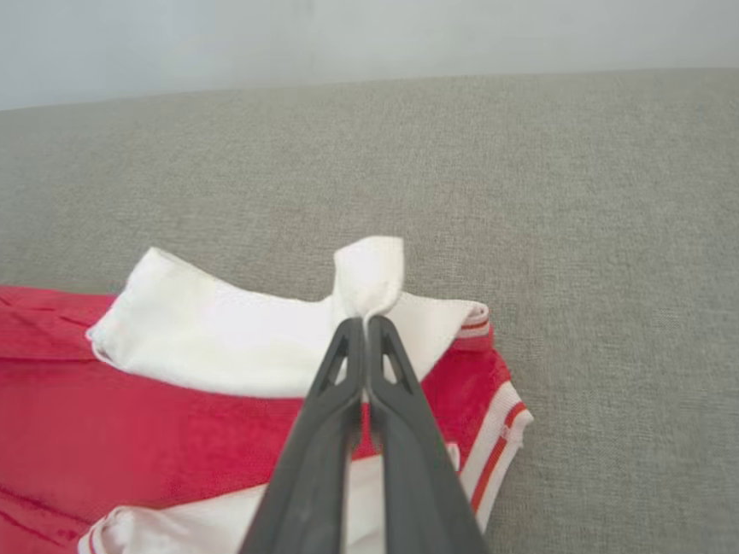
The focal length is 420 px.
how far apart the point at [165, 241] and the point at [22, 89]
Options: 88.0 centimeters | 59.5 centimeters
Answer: 59.5 centimeters
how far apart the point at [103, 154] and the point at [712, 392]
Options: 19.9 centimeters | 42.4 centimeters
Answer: 42.4 centimeters
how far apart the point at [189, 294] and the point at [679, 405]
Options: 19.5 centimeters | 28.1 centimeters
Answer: 19.5 centimeters
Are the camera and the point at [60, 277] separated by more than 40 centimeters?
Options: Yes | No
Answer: No
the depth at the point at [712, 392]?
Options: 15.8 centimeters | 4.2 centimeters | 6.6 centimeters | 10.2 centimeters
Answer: 15.8 centimeters
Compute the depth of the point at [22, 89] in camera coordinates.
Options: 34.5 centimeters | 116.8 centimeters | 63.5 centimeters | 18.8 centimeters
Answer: 63.5 centimeters
